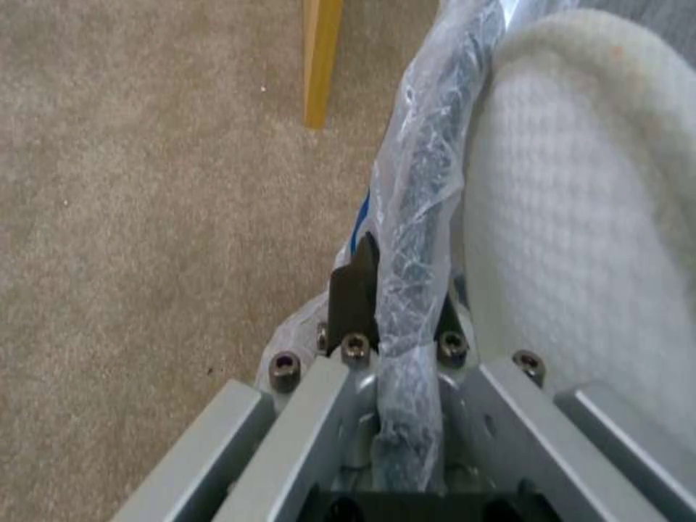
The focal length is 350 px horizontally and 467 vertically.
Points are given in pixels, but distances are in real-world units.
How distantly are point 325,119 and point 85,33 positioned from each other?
31.6 cm

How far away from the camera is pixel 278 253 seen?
0.38 meters

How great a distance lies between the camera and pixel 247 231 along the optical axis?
38.4 cm

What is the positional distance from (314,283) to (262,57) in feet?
0.90

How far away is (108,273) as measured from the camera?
33.6 cm

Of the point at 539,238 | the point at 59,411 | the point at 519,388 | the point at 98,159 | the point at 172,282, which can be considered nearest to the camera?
the point at 519,388

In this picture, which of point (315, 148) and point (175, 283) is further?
point (315, 148)

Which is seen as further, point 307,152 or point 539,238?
point 307,152

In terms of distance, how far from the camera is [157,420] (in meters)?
0.30

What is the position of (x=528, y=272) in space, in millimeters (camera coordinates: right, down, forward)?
(58, 2, 114)

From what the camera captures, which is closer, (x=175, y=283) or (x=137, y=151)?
(x=175, y=283)

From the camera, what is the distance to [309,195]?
421 mm

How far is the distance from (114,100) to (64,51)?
0.09m

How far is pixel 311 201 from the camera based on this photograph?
0.42m

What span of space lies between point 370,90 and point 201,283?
0.32 m

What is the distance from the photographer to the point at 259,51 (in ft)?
1.64

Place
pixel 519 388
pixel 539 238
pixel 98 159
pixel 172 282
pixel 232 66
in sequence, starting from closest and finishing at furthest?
pixel 519 388 → pixel 539 238 → pixel 172 282 → pixel 98 159 → pixel 232 66

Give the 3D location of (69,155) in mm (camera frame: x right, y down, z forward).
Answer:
(-298, -87, 377)

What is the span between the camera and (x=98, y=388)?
297mm

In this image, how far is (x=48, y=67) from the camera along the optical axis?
0.42 metres

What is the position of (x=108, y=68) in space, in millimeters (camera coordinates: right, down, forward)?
(-295, -180, 433)

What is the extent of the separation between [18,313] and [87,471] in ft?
0.42
